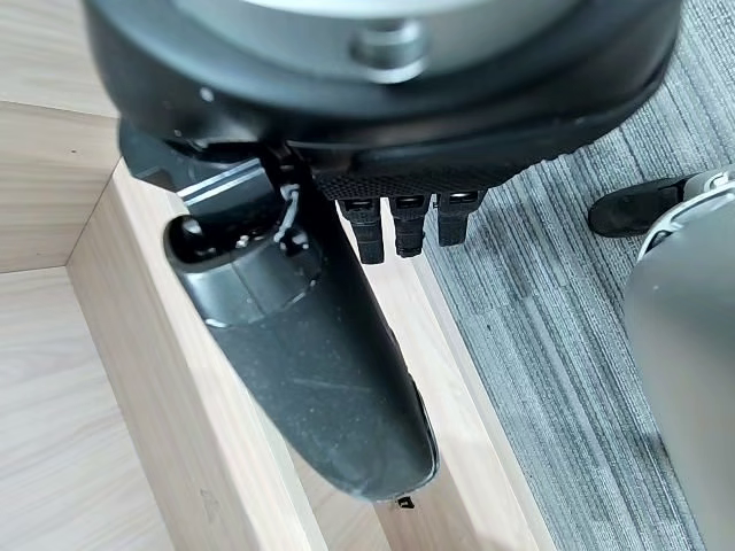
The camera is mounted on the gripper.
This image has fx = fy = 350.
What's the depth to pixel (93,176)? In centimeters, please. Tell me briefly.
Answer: The depth of pixel (93,176) is 34.6 cm.
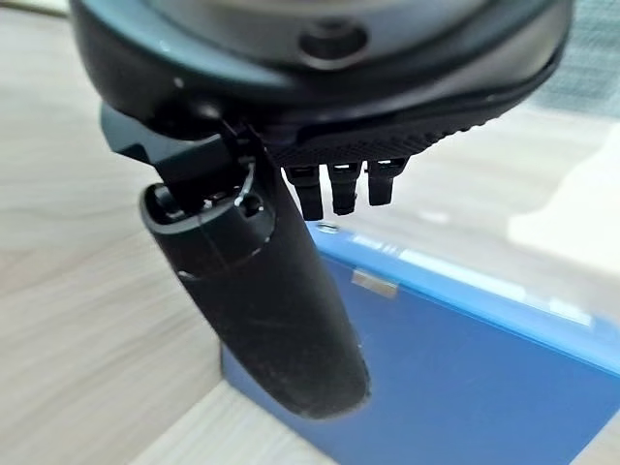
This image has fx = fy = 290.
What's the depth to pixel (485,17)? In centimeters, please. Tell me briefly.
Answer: The depth of pixel (485,17) is 4.4 cm.
